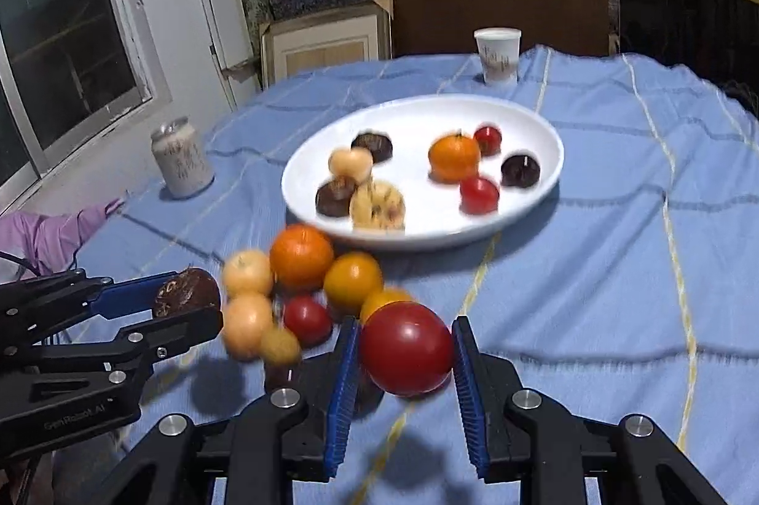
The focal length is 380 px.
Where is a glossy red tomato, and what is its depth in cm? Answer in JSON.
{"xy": [407, 348], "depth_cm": 11.0}
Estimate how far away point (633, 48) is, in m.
1.021
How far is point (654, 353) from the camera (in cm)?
17.9
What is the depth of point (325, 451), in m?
0.064
